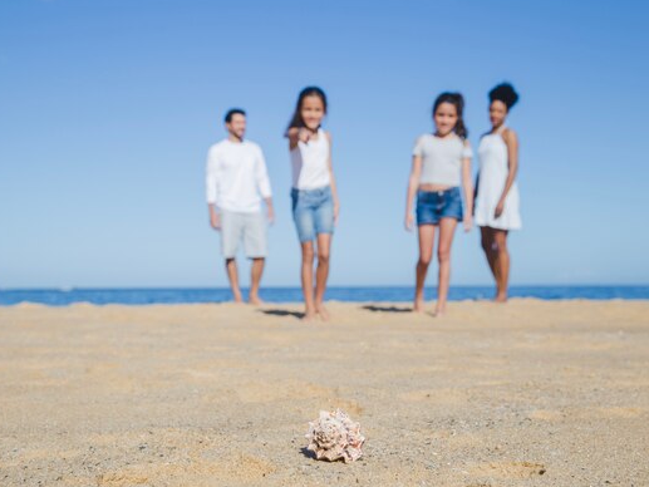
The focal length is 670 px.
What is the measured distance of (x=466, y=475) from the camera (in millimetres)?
1619

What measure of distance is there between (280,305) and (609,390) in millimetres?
4724

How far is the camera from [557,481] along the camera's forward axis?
1.59 meters

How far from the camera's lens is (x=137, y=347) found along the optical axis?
3.78 metres

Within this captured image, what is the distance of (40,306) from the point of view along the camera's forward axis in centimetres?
672

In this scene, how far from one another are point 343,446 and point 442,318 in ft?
13.0

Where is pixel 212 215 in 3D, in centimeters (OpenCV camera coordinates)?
(-120, -30, 713)

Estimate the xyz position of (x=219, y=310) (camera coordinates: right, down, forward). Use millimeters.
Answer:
(-943, 601, 5950)

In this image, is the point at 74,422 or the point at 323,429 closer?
the point at 323,429

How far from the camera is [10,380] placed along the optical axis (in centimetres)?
278

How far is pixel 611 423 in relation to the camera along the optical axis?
6.95ft

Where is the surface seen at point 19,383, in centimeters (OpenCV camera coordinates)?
(-127, 58, 273)

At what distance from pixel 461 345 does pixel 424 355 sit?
1.60 feet

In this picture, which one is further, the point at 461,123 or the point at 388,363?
the point at 461,123

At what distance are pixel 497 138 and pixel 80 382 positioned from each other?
5.01 m

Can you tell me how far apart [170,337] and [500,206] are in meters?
3.61

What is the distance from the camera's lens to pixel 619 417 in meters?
2.20

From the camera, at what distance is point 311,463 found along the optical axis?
168 cm

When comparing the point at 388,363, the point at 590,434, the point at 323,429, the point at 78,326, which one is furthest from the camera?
the point at 78,326

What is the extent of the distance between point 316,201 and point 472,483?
13.1 ft

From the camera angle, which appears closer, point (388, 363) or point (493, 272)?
point (388, 363)

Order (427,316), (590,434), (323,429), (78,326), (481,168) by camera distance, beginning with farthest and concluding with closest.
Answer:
1. (481,168)
2. (427,316)
3. (78,326)
4. (590,434)
5. (323,429)

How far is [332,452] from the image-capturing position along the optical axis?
5.44ft
